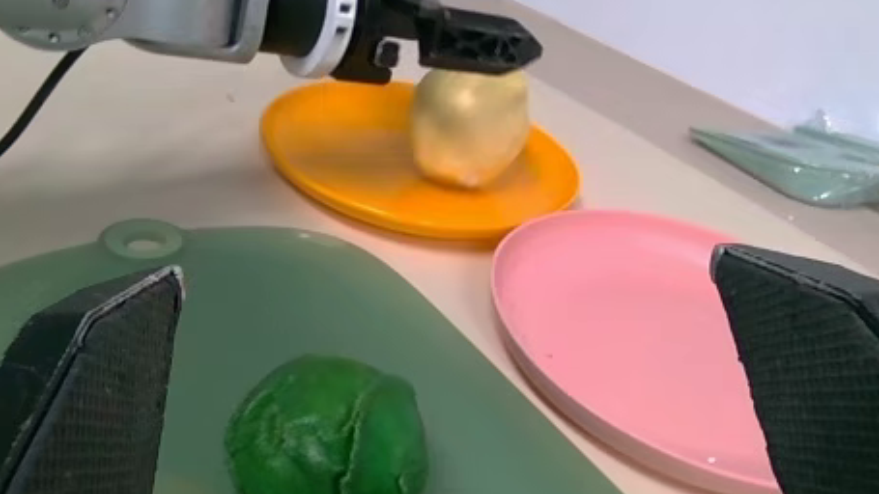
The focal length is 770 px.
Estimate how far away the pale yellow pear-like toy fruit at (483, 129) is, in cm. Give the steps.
Physical span ≈ 7.1 cm
Edge pixels: (410, 129), (530, 129)
Apparent span = 530 - 410 = 120 px
Distance = focal length * physical span / apparent span = 770 * 7.1 / 120 = 45.6 cm
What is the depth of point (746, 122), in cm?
68.1
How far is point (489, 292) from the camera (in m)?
0.376
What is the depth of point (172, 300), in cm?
9.6
